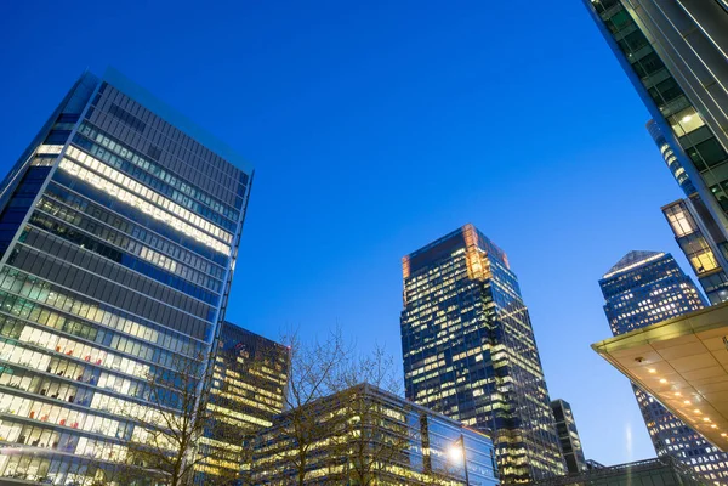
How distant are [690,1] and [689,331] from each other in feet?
40.9

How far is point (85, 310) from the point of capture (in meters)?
79.1

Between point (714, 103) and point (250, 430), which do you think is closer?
point (714, 103)

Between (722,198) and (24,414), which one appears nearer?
(722,198)

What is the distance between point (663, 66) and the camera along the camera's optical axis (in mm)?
37875

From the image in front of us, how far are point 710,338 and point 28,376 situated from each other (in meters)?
85.8

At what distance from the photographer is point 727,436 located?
93.6 ft

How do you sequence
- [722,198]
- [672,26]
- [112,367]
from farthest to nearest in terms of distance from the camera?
[112,367] > [722,198] > [672,26]

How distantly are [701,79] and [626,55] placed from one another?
87.1 ft

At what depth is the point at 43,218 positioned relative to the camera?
260ft

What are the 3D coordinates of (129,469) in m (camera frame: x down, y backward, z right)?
(14.94, -28.52, -15.50)

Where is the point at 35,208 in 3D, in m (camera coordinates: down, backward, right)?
(-6.31, -78.75, -59.84)

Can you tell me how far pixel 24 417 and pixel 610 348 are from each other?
263 feet

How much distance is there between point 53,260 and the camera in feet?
255

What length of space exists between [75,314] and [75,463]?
24.7 m

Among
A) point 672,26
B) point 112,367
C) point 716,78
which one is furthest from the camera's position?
point 112,367

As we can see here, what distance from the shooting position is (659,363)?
1945 centimetres

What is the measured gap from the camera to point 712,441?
3023 centimetres

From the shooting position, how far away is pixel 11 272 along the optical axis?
7188 centimetres

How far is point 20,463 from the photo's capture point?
61.9m

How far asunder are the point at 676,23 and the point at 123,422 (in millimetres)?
90408

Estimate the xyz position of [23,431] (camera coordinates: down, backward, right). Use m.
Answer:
(28.07, -64.25, -50.63)
